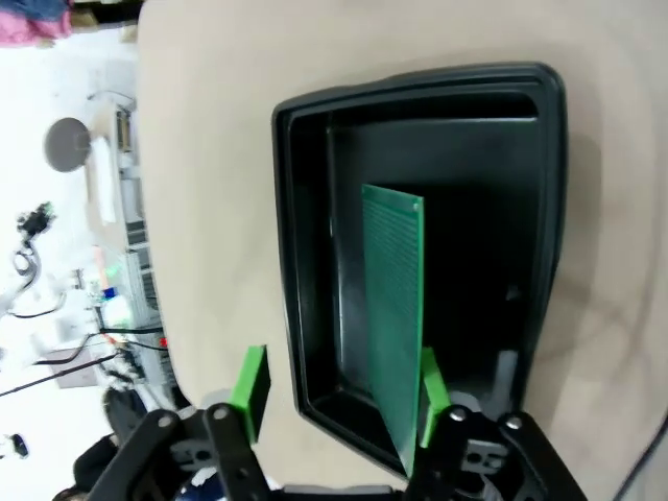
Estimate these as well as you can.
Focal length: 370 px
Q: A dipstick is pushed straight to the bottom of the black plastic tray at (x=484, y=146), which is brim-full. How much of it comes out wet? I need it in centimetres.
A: 2.9
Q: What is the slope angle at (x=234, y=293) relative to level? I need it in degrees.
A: 0
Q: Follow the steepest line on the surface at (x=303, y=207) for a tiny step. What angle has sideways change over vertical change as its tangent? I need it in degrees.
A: 5
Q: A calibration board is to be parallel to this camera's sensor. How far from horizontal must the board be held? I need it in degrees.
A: 47
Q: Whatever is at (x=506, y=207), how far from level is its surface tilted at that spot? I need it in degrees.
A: 1
